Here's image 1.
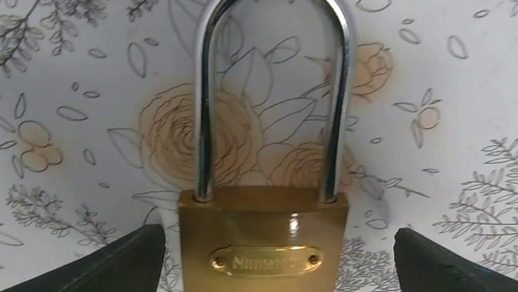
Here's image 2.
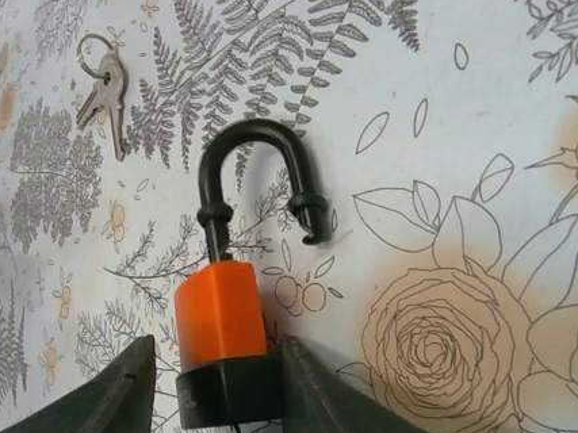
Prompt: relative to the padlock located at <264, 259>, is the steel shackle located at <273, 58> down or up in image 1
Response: up

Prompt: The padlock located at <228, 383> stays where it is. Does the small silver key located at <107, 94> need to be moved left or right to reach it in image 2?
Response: right

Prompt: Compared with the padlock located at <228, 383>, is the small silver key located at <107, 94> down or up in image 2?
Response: up

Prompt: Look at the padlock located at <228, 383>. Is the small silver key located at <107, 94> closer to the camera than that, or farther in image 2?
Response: farther

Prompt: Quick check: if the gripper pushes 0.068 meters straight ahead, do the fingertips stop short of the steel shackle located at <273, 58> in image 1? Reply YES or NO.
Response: NO.

